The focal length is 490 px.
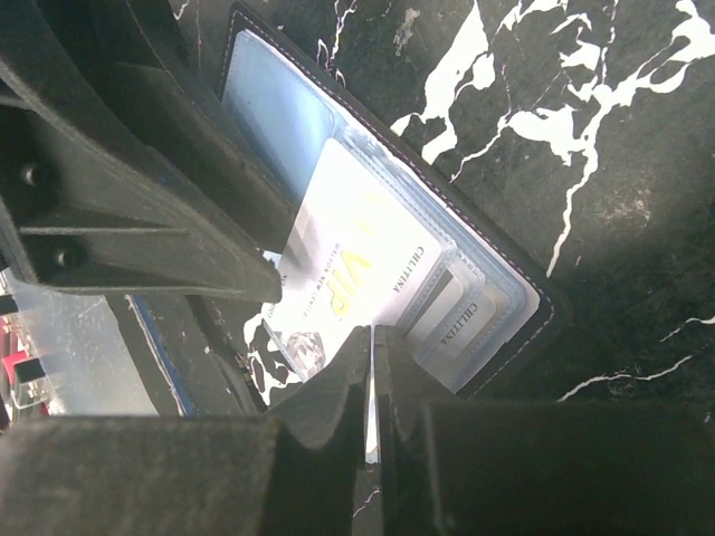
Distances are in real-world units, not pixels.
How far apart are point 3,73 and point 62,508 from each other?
0.13 m

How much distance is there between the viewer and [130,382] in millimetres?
398

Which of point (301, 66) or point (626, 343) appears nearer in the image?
point (626, 343)

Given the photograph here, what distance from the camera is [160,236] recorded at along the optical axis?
6.16 inches

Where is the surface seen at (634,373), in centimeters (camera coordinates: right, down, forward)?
(6.6, 2.5, 11.2)

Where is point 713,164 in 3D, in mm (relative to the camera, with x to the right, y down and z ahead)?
(71, -21, 93)

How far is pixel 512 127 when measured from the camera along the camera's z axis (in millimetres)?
121

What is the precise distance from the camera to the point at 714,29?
0.290ft

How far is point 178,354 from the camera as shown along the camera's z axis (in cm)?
32.0

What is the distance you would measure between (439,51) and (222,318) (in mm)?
180

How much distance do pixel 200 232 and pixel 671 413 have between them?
0.14 m

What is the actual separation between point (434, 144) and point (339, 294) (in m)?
0.06

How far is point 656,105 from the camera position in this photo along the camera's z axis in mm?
98

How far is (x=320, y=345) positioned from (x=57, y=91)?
11.0 cm

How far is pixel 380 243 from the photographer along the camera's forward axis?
147 mm

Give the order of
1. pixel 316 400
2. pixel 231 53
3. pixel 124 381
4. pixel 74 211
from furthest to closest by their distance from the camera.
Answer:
pixel 124 381
pixel 231 53
pixel 74 211
pixel 316 400

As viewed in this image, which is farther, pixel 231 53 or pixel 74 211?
pixel 231 53

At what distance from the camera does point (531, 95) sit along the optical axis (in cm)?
11.6

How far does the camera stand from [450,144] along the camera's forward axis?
13.5cm

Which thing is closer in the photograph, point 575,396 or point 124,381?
point 575,396

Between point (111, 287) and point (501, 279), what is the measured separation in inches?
4.93

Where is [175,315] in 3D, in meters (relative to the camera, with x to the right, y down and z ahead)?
(-0.114, 0.030, 0.309)

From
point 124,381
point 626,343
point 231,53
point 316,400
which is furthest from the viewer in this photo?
point 124,381
